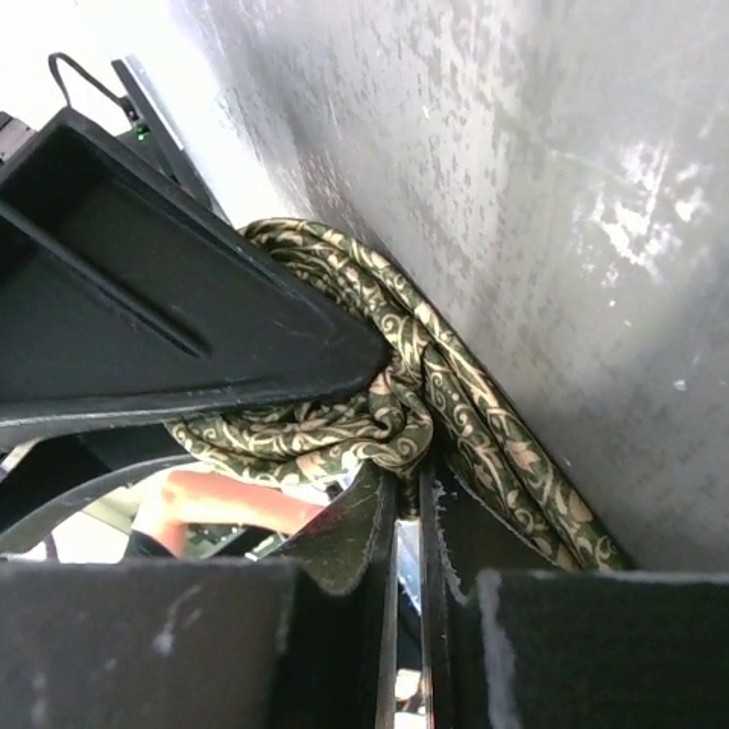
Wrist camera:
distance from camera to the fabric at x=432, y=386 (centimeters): 11.1
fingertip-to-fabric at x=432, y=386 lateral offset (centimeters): right 0.5
